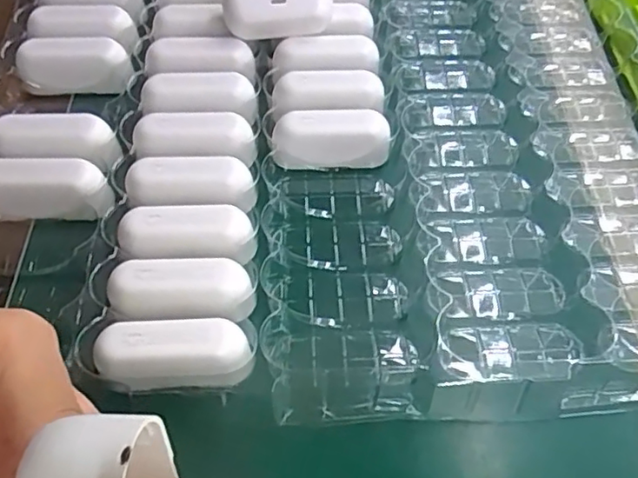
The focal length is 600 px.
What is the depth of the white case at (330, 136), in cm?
32.6
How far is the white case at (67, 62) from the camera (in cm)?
35.2
